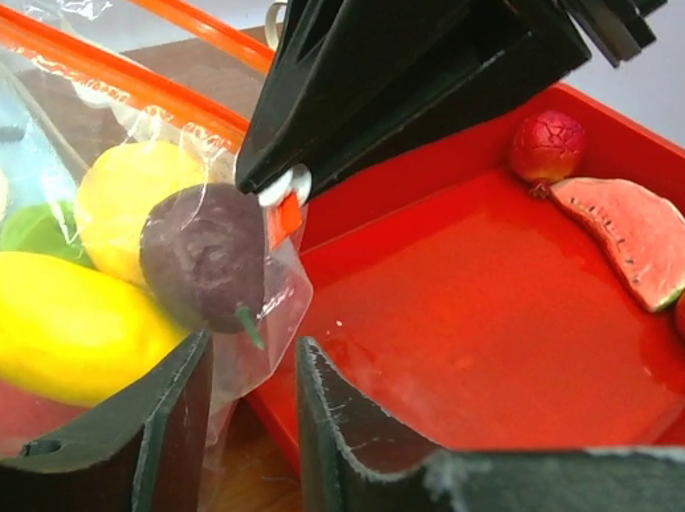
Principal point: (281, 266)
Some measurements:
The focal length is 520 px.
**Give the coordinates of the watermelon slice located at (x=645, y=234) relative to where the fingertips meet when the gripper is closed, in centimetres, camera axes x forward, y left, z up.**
(27.9, -31.3, 5.1)

